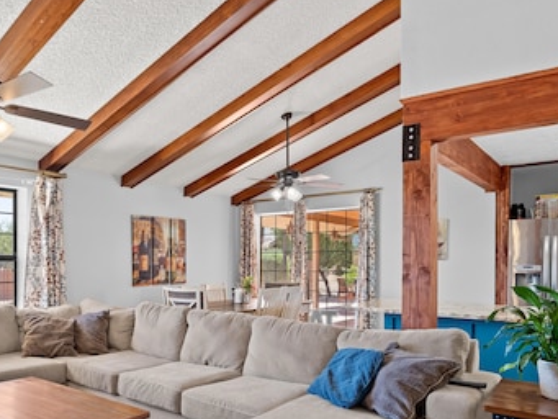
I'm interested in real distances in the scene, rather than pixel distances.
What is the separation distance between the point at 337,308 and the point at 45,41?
571cm

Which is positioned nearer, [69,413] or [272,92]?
[69,413]

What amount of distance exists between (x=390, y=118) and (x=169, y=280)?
398 centimetres

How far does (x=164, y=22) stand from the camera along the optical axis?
3.97 meters

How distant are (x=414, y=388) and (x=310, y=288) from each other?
5.89 metres

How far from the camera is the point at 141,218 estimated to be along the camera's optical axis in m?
7.11

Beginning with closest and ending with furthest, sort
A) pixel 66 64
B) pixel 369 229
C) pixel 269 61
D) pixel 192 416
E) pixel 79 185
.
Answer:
1. pixel 192 416
2. pixel 66 64
3. pixel 269 61
4. pixel 79 185
5. pixel 369 229

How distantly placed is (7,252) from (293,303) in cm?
353

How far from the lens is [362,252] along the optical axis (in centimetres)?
766

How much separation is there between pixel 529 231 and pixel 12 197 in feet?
19.1

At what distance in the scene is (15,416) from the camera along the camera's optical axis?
91.3 inches

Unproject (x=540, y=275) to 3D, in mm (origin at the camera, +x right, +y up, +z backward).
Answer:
(2647, -718, -5632)

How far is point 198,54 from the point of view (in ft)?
14.0

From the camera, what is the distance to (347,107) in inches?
253

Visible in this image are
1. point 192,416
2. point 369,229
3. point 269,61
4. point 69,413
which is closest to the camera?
point 69,413

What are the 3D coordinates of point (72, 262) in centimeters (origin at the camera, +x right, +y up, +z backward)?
(-261, -67, -602)

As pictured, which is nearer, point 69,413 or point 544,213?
point 69,413

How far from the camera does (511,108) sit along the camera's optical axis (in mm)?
3520

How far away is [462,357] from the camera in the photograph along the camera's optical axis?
114 inches

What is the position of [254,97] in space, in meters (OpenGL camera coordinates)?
(-0.29, 1.16, -5.47)

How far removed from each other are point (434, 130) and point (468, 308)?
1.44m

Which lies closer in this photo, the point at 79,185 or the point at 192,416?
the point at 192,416

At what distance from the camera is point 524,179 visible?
6.20 meters
